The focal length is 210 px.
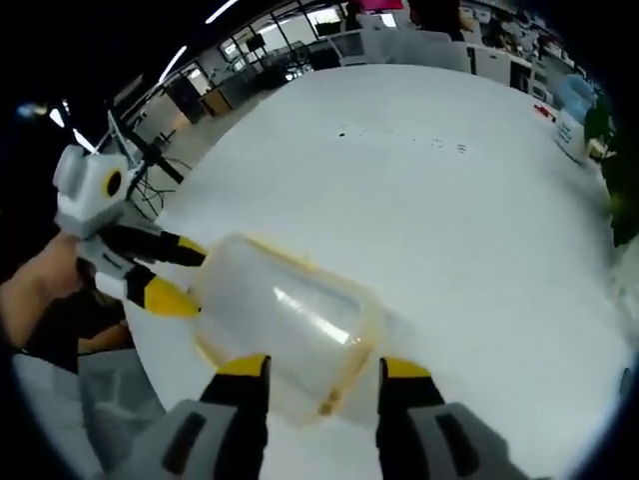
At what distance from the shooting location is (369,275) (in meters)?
0.213

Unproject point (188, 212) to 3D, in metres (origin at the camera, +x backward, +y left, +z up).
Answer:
(-0.416, 0.310, 0.102)

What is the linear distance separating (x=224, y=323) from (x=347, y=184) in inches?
9.92

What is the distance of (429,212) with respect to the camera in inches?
8.68

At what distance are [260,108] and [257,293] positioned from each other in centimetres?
71.4

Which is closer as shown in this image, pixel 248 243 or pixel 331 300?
pixel 331 300

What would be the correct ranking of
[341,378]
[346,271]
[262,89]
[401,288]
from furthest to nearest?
1. [262,89]
2. [346,271]
3. [401,288]
4. [341,378]

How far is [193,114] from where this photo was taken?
360.3 cm

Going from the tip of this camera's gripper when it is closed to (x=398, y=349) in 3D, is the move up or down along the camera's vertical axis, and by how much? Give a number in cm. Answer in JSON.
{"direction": "down", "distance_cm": 3.1}

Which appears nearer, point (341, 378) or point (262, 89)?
point (341, 378)

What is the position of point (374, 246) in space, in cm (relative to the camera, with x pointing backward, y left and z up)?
(-22.5, -6.0, 1.0)

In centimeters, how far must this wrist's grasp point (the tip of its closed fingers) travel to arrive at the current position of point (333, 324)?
7.6

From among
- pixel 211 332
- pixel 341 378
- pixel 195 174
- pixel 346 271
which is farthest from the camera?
pixel 195 174

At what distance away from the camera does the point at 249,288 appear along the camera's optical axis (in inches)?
10.08

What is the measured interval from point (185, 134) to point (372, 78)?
5449 millimetres

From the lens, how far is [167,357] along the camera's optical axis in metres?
0.254

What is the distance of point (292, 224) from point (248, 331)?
14.9cm

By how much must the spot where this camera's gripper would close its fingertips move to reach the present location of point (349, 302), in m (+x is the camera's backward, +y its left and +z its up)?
(-0.080, -0.018, 0.008)

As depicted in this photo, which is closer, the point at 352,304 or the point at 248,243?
the point at 352,304

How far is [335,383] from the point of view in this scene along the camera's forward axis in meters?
0.174

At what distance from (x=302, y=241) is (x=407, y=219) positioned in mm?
131

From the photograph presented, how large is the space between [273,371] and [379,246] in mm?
179

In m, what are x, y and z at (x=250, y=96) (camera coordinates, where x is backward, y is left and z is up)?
(-3.323, 1.486, 3.367)

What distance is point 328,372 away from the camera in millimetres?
181

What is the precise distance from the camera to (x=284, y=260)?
10.10 inches

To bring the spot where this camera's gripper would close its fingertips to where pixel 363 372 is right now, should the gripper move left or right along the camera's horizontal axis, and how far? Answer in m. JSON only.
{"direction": "right", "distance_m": 0.029}

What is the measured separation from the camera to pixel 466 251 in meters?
0.186
